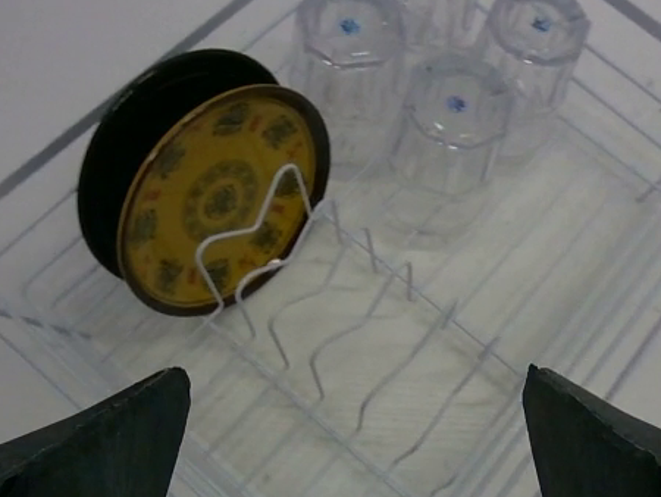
Swinging the camera to the right, is the black plate at column 175, row 86 lost from view later or earlier than the middle of the current shot?
Answer:
earlier
Suppose the black plate at column 175, row 86 gets flicked horizontally so it crosses the whole picture before leaving. Does it go left or right?
Answer:
right
